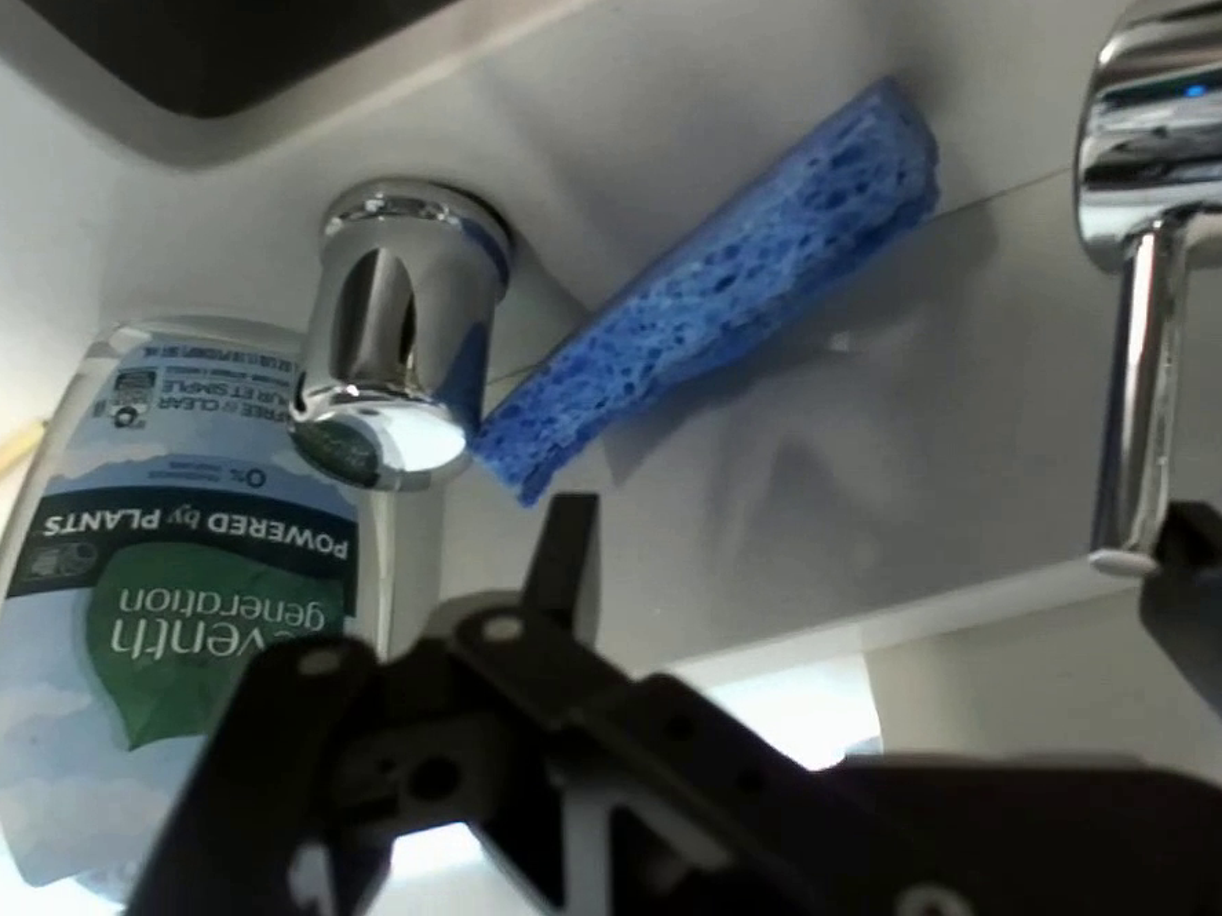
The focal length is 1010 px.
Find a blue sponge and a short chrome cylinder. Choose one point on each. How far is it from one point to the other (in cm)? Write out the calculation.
Blue sponge: at (726, 283), depth ≈ 18.5 cm
Short chrome cylinder: at (408, 324), depth ≈ 22.2 cm
Gap across the image ≈ 6.8 cm
Depth gap = 22.2 - 18.5 = 3.7 cm
Straight-line distance = √(gap across the image² + depth gap²) = √(6.8² + 3.7²) = 7.7 cm
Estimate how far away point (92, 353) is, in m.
0.261
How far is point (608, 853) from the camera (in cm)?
9.8
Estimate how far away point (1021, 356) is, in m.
0.233
